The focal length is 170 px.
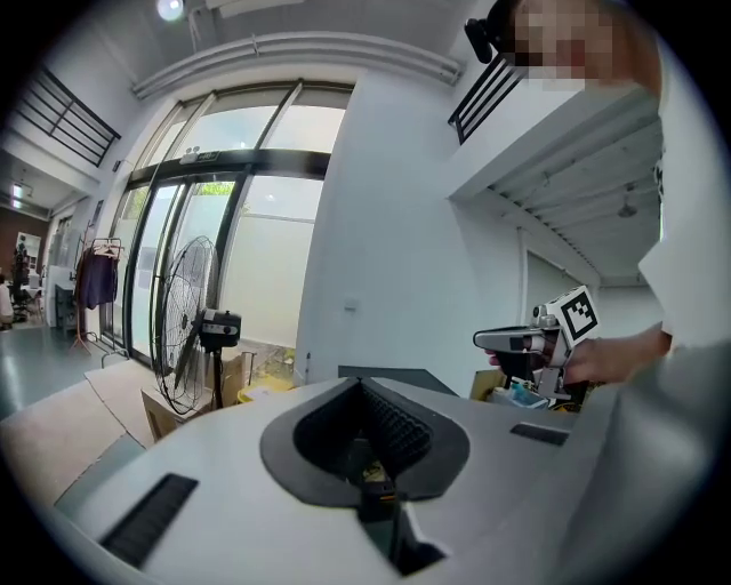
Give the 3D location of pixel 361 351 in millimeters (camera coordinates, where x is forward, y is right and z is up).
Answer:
(1277, -8, -422)

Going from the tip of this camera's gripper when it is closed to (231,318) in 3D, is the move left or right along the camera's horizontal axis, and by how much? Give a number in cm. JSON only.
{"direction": "left", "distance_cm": 56.5}

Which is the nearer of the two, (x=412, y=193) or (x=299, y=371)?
(x=299, y=371)

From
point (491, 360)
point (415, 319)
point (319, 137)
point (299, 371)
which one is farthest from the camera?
point (319, 137)

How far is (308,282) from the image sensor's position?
1.226 m

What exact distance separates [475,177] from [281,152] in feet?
6.167

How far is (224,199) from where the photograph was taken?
1.393 metres

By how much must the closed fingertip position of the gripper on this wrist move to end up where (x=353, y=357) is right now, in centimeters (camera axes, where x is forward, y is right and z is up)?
(115.6, -7.7, -41.0)

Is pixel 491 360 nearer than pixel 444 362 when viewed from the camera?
Yes

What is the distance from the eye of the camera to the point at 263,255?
1.469 metres

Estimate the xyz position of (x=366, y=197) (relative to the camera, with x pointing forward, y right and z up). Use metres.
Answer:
(1.317, 0.029, 0.815)

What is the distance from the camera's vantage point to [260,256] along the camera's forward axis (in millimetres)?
1466

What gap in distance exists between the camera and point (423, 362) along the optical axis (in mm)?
1358

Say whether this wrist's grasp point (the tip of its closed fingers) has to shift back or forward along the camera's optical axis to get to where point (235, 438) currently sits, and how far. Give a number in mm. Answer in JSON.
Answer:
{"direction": "back", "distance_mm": 65}

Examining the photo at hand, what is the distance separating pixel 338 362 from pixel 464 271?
1349mm

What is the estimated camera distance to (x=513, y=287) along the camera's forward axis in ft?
5.240

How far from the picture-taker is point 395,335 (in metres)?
1.325

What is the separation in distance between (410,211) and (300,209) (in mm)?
1031

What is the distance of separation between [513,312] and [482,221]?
1071mm

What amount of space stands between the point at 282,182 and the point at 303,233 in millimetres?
654

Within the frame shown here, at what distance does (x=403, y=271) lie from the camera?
1.351 m

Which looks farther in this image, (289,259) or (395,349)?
(289,259)

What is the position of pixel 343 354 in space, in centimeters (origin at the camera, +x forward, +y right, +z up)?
(125.3, -14.5, -44.2)

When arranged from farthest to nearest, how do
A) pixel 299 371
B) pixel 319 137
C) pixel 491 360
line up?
pixel 319 137, pixel 299 371, pixel 491 360

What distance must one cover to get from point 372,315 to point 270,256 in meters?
1.083

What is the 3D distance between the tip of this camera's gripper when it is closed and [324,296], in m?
1.172

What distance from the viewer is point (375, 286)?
4.300 ft
